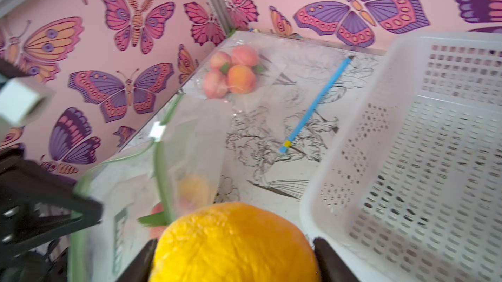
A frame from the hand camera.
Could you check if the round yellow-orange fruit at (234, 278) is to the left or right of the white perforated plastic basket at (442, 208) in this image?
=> Left
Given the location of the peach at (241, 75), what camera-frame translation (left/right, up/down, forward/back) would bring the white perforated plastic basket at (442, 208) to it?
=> Left 265 millimetres, up 210 millimetres and forward 258 millimetres
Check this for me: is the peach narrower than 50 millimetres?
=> No
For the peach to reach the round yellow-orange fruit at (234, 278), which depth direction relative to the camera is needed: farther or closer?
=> Closer
